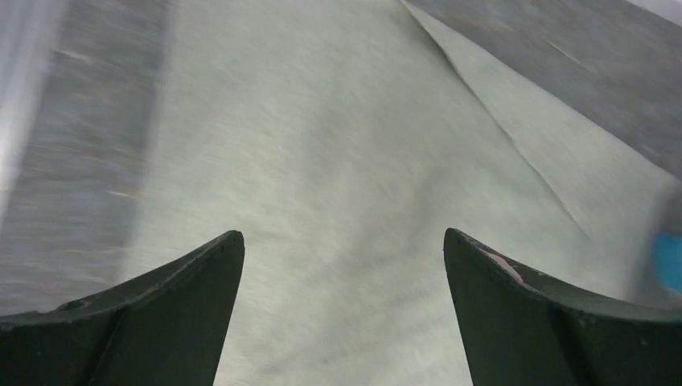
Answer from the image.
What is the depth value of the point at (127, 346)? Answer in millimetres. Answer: 70 mm.
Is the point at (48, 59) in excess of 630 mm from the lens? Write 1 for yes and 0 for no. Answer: 0
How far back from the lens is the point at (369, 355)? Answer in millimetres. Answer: 337 mm.
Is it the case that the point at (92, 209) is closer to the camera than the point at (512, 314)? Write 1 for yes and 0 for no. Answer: 0
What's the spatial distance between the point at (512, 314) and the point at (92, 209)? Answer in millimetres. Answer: 332 mm.
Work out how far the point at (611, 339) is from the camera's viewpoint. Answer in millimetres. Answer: 55 mm.
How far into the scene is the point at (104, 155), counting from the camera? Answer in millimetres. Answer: 291 mm.
